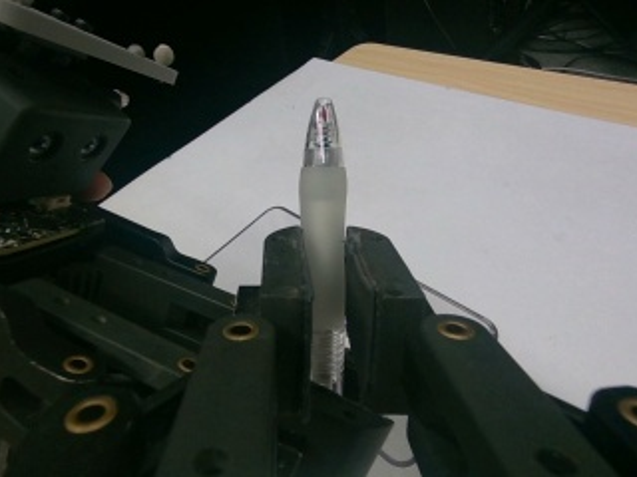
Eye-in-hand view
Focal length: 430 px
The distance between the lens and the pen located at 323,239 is 10 cm.
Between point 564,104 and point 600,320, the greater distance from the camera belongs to point 564,104.
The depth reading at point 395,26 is 137 cm.
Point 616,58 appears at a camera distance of 137 cm.
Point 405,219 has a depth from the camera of 35 cm.
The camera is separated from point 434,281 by 30 cm.
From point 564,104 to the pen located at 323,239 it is 43 cm.
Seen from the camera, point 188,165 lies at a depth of 47 cm.
